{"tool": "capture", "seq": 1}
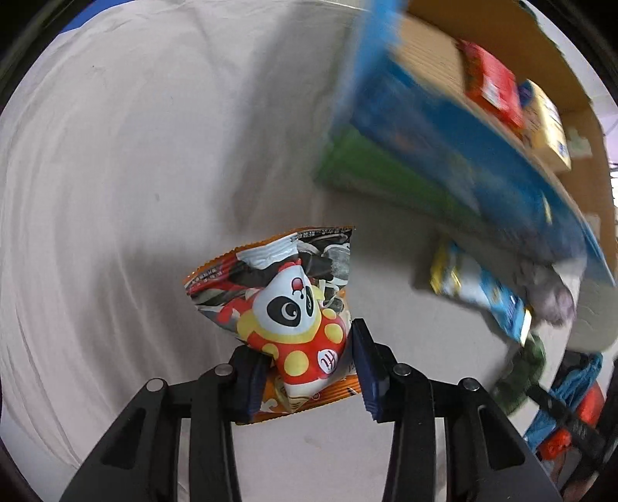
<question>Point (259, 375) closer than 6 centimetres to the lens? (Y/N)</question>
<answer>N</answer>
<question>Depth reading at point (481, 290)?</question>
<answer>14.2 centimetres</answer>
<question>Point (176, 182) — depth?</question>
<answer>10.9 centimetres</answer>
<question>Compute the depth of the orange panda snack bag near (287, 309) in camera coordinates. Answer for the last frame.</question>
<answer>8.5 centimetres</answer>
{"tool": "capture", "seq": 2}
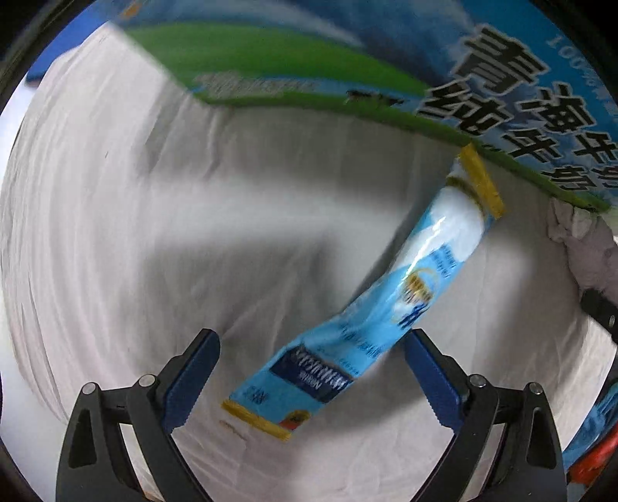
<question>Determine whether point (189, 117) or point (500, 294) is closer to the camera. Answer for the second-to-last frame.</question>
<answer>point (189, 117)</answer>
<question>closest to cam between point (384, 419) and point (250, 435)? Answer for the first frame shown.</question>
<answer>point (384, 419)</answer>
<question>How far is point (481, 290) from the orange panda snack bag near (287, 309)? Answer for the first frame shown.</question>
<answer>14.7 centimetres</answer>
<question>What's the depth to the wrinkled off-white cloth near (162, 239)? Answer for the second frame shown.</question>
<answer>12.1 centimetres</answer>
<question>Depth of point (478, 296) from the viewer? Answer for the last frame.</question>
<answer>10.9 centimetres</answer>
